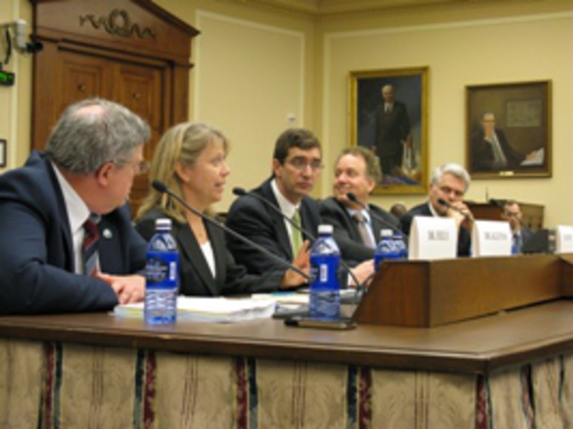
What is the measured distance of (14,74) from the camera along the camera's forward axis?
326 inches

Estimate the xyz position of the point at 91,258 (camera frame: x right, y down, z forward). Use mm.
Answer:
(-603, 135, 2883)

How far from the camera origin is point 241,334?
2074 millimetres

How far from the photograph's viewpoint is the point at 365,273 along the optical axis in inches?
151

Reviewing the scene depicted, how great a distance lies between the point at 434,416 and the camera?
5.92 ft

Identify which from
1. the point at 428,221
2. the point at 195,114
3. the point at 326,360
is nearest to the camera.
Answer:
the point at 326,360

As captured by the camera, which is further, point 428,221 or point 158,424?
point 428,221

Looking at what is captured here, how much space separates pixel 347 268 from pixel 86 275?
2.51 ft

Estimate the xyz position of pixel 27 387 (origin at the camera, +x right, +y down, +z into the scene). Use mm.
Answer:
(-631, 422, 2278)

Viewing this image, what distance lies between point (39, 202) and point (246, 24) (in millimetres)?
8247

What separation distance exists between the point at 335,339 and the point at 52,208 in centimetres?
106

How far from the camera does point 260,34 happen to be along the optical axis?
10797 millimetres

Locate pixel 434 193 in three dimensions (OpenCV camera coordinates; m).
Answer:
(1.05, -0.15, 6.59)

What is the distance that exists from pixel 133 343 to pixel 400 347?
618mm

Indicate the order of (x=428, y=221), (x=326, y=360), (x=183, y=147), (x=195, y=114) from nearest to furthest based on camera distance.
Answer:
1. (x=326, y=360)
2. (x=428, y=221)
3. (x=183, y=147)
4. (x=195, y=114)

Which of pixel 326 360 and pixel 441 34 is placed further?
pixel 441 34

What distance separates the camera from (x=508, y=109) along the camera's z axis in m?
10.4

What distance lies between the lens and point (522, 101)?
10288mm

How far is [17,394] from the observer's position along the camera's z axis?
2.29m

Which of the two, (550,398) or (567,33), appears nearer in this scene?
(550,398)

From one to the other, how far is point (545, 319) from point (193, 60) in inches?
312

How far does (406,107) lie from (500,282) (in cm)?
819

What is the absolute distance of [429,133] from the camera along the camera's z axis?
1072cm
